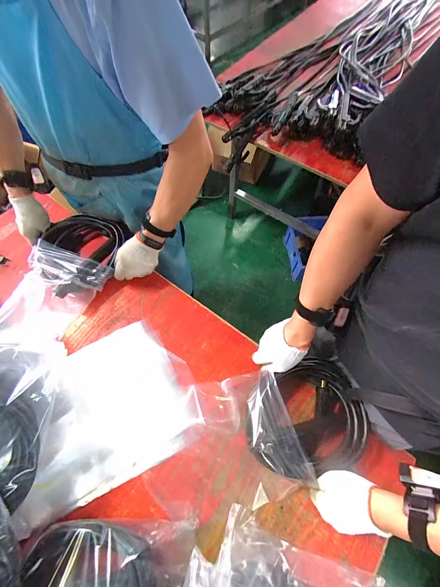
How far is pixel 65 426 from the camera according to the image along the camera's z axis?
50.8 centimetres

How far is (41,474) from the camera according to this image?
464mm

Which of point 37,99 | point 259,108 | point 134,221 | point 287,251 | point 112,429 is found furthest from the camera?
point 287,251

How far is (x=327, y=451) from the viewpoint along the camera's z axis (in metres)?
0.507

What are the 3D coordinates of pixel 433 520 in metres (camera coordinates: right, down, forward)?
(0.282, 0.300, 0.341)

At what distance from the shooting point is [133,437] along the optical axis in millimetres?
539

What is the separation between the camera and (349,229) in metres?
0.362

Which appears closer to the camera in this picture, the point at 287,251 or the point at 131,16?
the point at 131,16

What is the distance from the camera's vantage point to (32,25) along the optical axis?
1.153 feet

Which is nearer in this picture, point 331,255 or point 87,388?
point 331,255

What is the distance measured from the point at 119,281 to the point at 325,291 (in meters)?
0.510

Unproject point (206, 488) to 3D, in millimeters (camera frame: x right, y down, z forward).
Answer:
(-26, 385, 511)

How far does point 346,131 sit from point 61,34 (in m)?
0.795

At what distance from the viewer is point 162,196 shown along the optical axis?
519 millimetres

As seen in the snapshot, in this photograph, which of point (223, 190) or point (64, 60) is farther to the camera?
point (223, 190)

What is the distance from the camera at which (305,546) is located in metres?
0.473

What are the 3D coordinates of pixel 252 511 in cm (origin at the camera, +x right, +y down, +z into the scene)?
(6.3, 41.5, 49.0)

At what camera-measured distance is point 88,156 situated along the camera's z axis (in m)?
0.517

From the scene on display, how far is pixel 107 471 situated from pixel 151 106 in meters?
0.674

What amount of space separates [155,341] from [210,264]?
1.014 meters

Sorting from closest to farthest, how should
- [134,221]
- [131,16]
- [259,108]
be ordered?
[131,16] → [134,221] → [259,108]

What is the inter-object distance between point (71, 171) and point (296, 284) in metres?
1.299

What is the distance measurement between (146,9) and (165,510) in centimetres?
77.0
